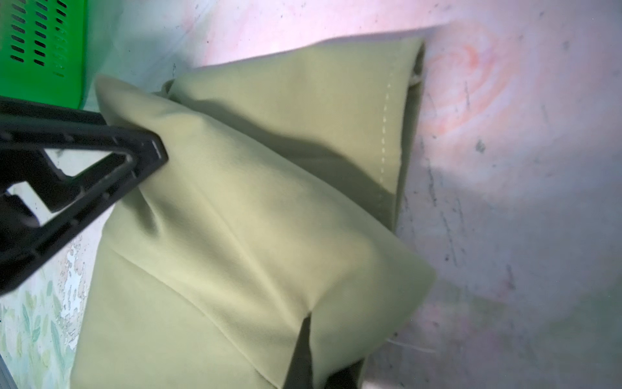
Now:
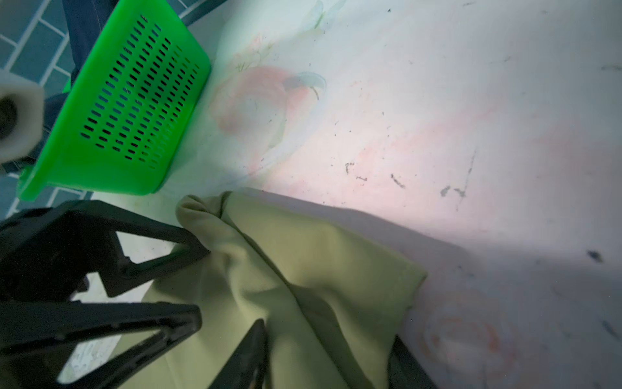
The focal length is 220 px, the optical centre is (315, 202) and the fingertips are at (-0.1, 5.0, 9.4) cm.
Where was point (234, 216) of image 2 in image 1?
[185, 88]
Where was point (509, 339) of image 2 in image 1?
[488, 48]
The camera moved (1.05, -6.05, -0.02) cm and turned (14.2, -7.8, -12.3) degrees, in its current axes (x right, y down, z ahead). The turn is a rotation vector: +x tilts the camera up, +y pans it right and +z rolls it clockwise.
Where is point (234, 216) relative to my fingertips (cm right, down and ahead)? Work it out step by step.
In image 1: (185, 88)
Lens distortion: small
With the camera's turn undone = (185, 88) rotated by (-14.2, 7.8, 12.3) degrees = (250, 137)
Parallax in y = 137 - 216 = -79 px
Pixels from centre = 137 - 202 = -65 px
Depth = (focal length * move down - pixels from centre * move ahead) / parallax = (220 * (-6.05) - (-65) * (-0.02)) / (-79) = (-1331 - 1.3) / (-79) = -1332.3 / (-79) = 16.9 cm
Right of the camera = (x - centre x) * depth / focal length = (234 - 315) * 16.9 / 220 = -6.2 cm
Down from the camera = (y - centre y) * depth / focal length = (216 - 202) * 16.9 / 220 = 1.1 cm
From the fingertips = (right, down, depth) - fingertips = (-6.2, 1.1, 16.9) - (-0.1, 5.0, 9.4) = (-6.1, -3.9, 7.5) cm
Would the fingertips close on that exact spot? no
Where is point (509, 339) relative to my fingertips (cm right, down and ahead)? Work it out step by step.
In image 1: (488, 48)
Lens distortion: small, but non-square pixels can throw off triangulation
Estimated depth ≈ 7.6 cm
Right of the camera ≈ 6.7 cm
Down from the camera ≈ 4.4 cm
From the fingertips = (right, down, depth) - fingertips = (6.7, 4.4, 7.6) - (-0.1, 5.0, 9.4) = (6.8, -0.6, -1.8) cm
Would the fingertips close on that exact spot? no
